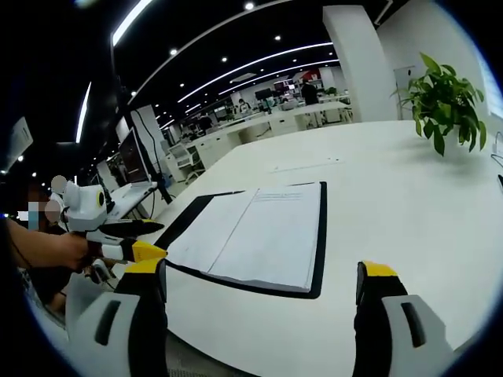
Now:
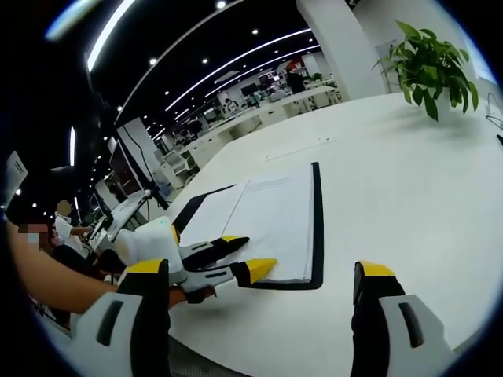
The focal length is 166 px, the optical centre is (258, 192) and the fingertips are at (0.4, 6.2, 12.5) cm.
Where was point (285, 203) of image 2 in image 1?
[292, 217]
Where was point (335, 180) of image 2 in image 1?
[340, 201]
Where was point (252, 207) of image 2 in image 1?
[260, 217]
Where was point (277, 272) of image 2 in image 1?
[280, 279]
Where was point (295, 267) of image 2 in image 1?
[296, 276]
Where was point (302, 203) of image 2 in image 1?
[308, 220]
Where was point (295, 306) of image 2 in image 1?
[293, 311]
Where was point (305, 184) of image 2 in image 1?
[312, 202]
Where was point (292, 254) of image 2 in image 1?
[295, 265]
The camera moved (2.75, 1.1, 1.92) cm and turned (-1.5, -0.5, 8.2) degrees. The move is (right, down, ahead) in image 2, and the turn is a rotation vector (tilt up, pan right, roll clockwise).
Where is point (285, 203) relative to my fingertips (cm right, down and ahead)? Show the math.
Same point in image 1: (292, 217)
Lens distortion: too large to triangulate
Depth by eye ≈ 32.1 cm
Right of the camera ≈ 5.4 cm
Down from the camera ≈ 2.1 cm
From the fingertips = (right, down, depth) − fingertips = (5.4, 2.1, 32.1) − (0.4, 6.2, 12.5) = (5.0, -4.1, 19.6) cm
Is that point where the fingertips would close? no
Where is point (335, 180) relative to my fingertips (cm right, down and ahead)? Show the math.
Same point in image 1: (340, 201)
Lens distortion: small
Corrected for the turn = (340, 201) rotated by (1.5, 0.5, -8.2) degrees = (342, 185)
Disparity in x = 342 − 335 = 7 px, too small to triangulate
Depth by eye ≈ 32.1 cm
Right of the camera ≈ 16.1 cm
Down from the camera ≈ -2.5 cm
From the fingertips = (right, down, depth) − fingertips = (16.1, -2.5, 32.1) − (0.4, 6.2, 12.5) = (15.7, -8.7, 19.6) cm
Is that point where the fingertips would close? no
